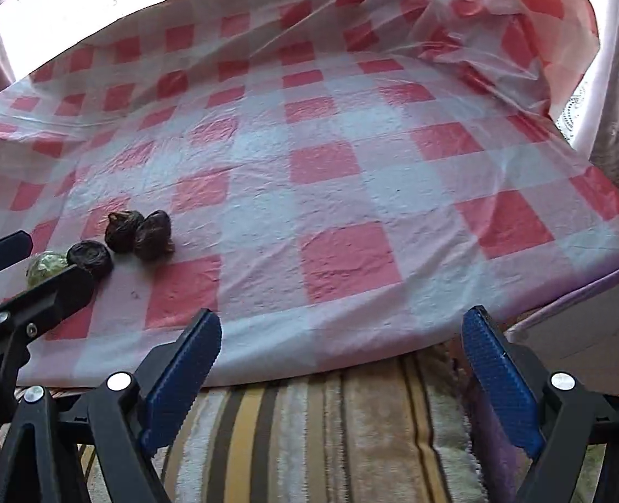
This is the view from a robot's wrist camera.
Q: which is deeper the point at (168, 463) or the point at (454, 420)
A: the point at (454, 420)
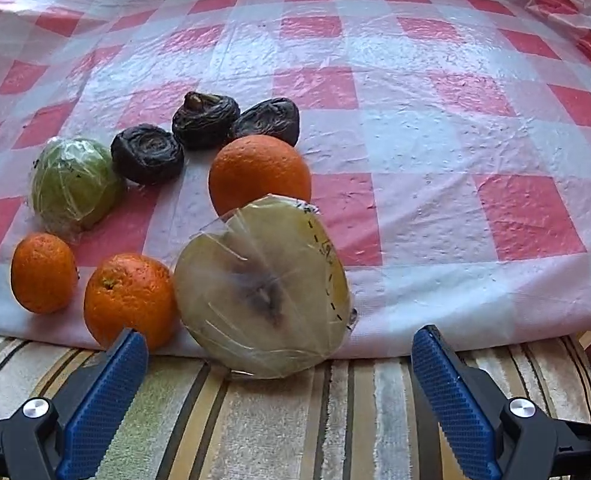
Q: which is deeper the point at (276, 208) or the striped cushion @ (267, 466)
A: the point at (276, 208)
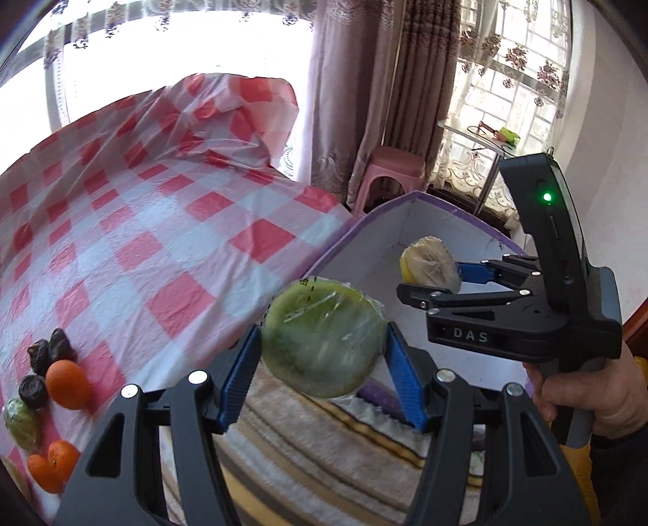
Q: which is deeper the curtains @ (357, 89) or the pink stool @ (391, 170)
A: the pink stool
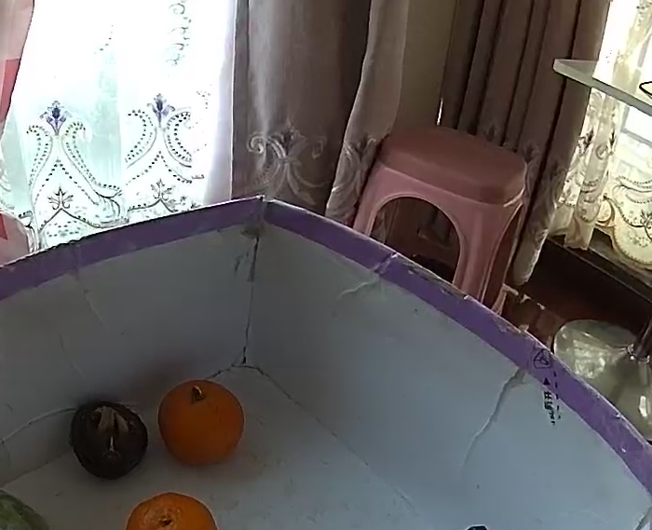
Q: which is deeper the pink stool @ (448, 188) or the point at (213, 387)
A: the pink stool @ (448, 188)
